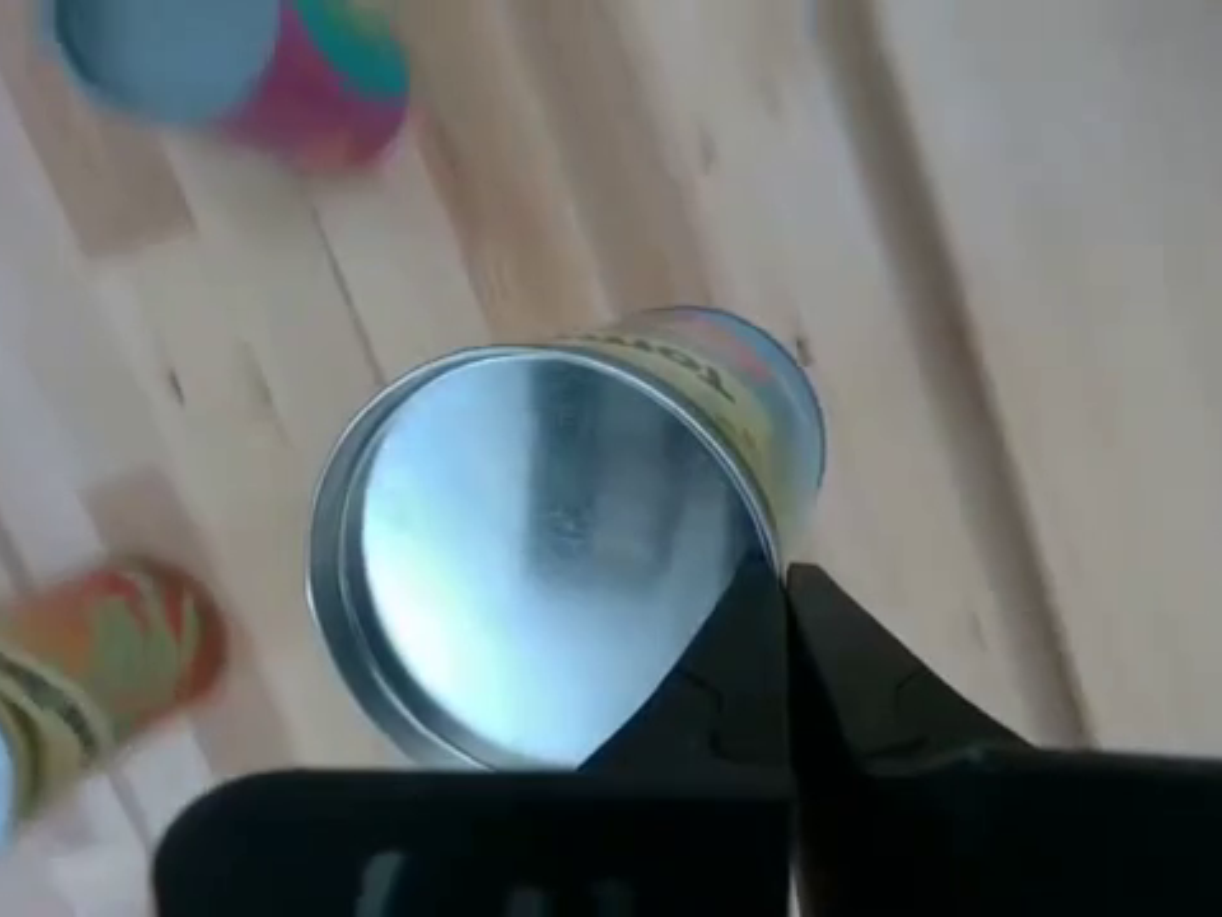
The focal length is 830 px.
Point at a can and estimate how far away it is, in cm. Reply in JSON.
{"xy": [276, 75], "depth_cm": 21.2}
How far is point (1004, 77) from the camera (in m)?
0.270
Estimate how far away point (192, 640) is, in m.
0.312
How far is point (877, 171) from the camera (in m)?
0.279
